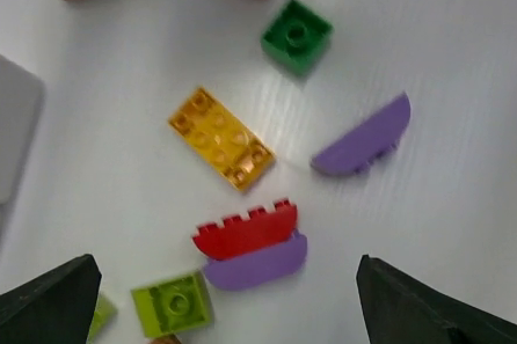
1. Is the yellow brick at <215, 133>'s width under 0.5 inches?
no
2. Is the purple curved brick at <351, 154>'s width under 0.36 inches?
no
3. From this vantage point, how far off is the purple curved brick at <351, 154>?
10.0 inches
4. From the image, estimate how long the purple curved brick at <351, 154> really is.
2.2 inches
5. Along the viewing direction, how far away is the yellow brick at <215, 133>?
10.8 inches
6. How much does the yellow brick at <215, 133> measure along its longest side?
2.5 inches
